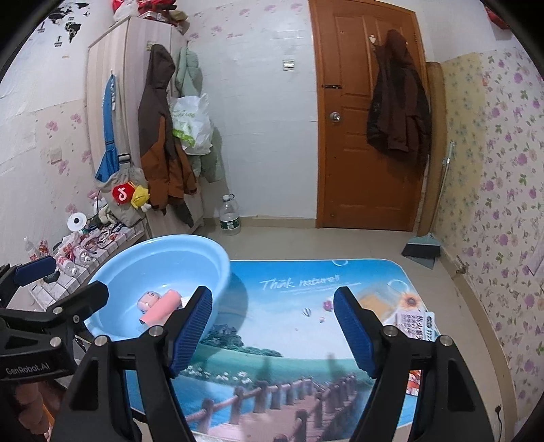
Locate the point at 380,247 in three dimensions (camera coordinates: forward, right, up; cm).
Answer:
(142.2, 82.0, -10.9)

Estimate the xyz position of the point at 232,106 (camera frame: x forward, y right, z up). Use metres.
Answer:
(1.342, -0.305, 0.956)

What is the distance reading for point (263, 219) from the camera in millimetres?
1769

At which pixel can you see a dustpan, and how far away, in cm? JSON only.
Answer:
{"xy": [426, 262], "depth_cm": 119.0}

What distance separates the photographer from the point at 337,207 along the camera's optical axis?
1.613m

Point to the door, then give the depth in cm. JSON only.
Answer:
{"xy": [354, 96], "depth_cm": 116.8}

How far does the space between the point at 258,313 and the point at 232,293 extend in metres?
0.074

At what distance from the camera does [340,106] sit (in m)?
1.228

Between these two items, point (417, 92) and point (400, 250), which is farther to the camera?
point (400, 250)

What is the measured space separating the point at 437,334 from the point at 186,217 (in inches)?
59.54

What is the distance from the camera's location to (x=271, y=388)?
0.208 meters

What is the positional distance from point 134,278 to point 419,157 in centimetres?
168.1

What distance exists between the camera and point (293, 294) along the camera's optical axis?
1.199ft

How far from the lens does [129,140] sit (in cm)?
82.6

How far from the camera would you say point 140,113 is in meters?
0.798

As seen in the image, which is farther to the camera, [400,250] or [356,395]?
[400,250]

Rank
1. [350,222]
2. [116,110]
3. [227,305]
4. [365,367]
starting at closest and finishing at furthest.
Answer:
[365,367]
[227,305]
[116,110]
[350,222]

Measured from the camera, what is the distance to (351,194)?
154.5 cm

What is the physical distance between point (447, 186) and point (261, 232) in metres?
1.547
